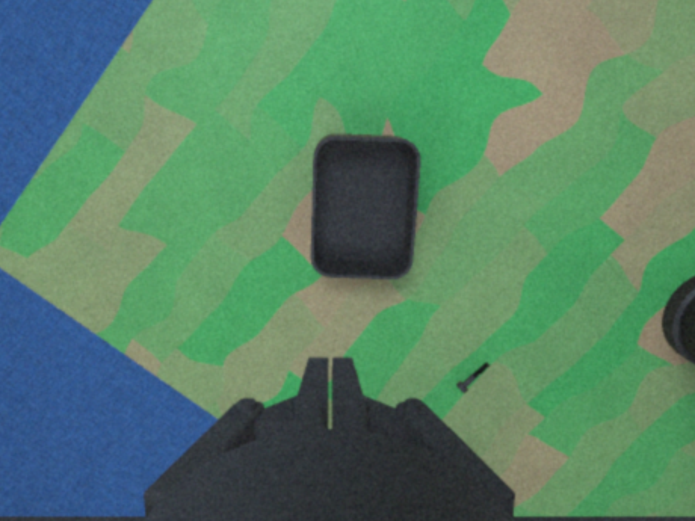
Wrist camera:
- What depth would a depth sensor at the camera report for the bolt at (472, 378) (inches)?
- ~20.7 inches.
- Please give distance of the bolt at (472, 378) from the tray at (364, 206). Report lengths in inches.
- ~7.6 inches.
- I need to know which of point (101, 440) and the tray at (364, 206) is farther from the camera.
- Point (101, 440).
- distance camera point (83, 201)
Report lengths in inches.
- ~18.9 inches.
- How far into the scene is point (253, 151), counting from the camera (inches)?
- ~18.6 inches.
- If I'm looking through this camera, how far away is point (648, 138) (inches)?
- ~18.8 inches.
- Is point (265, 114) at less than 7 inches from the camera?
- No.
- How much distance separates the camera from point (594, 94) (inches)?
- ~18.4 inches.
